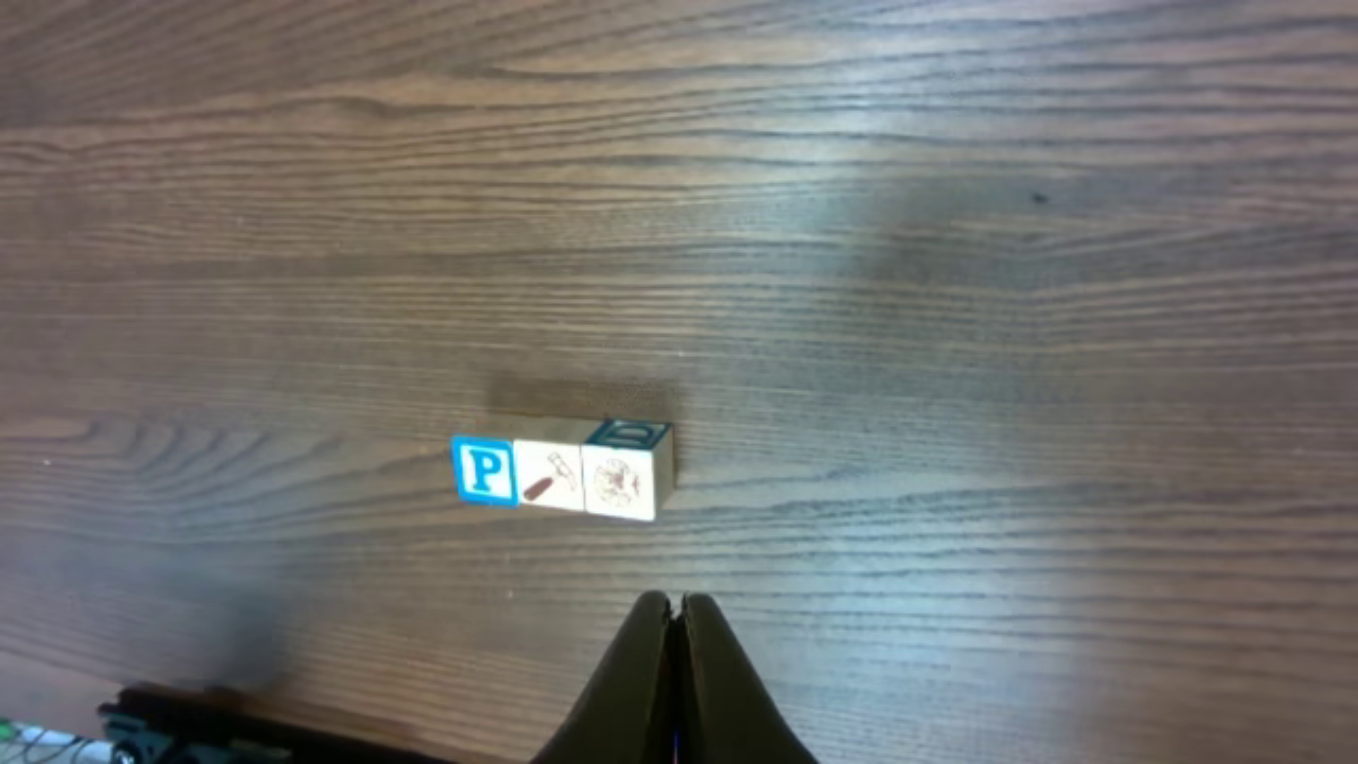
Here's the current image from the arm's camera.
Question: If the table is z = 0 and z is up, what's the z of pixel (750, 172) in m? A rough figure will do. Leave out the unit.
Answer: 0.00

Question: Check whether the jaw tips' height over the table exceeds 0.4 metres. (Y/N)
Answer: N.

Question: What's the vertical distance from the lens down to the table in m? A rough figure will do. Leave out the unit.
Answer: 0.26

